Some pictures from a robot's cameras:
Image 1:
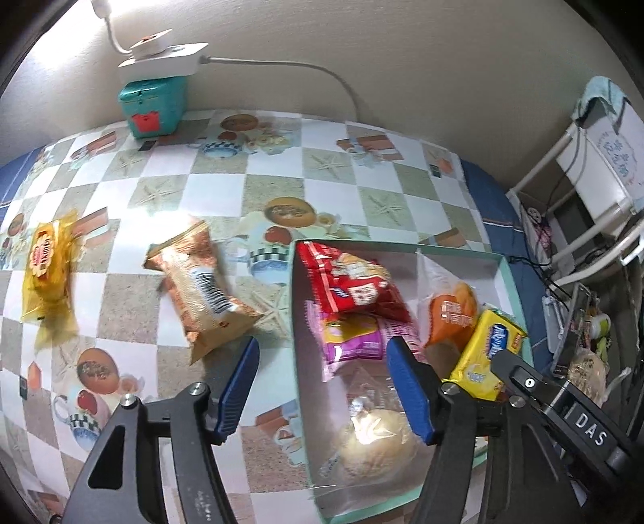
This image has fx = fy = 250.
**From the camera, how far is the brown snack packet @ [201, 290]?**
15.4cm

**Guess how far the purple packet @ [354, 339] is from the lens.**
16.1cm

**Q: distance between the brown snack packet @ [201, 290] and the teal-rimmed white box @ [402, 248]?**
18.4cm

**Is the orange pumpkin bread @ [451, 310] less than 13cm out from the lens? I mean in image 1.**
No

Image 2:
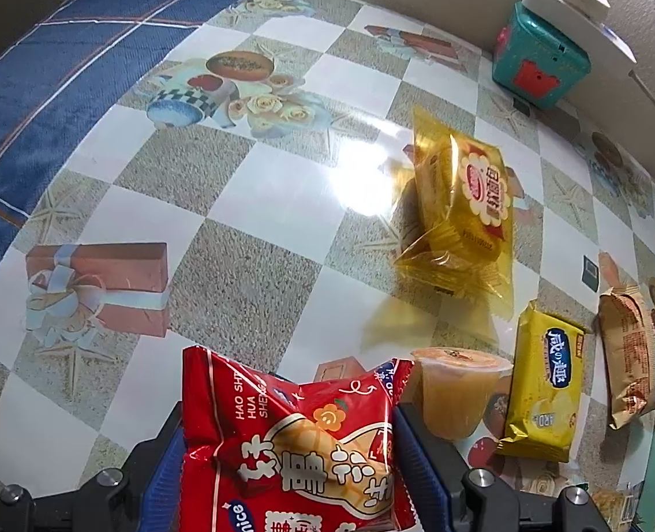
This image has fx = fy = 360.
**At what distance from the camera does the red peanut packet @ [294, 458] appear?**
9.0cm

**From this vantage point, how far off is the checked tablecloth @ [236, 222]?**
18.4cm

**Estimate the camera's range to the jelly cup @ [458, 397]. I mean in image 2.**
13.2cm

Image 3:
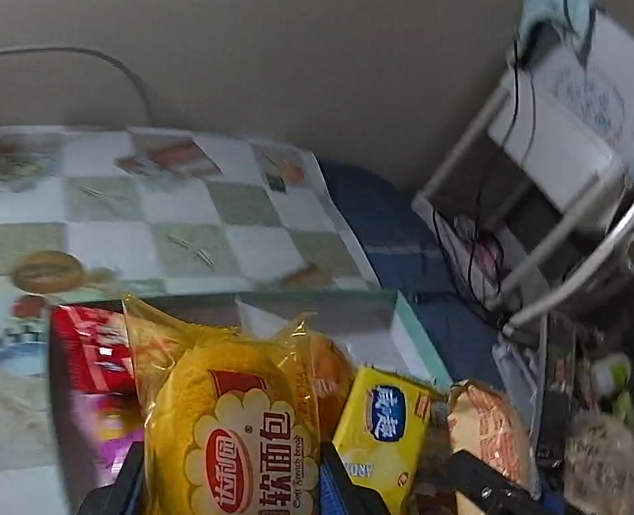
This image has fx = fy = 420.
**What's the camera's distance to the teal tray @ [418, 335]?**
35.9cm

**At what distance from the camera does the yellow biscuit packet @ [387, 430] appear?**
21.0cm

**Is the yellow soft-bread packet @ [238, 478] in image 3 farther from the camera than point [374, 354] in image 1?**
No

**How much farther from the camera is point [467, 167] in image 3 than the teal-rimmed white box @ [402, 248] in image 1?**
49.2cm

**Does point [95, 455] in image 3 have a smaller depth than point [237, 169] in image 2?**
Yes

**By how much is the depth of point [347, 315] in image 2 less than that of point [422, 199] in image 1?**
13.6cm

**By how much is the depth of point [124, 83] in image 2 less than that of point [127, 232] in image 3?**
8.0cm

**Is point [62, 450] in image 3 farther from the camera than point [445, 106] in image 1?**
No

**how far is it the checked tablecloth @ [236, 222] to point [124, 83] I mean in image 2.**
16.9cm

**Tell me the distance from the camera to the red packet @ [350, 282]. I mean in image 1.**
17.5cm

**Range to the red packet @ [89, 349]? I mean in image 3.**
17.3cm

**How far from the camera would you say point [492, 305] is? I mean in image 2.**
19.0cm

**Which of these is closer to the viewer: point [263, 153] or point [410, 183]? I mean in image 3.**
Point [263, 153]

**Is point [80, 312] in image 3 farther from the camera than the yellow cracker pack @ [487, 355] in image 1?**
Yes

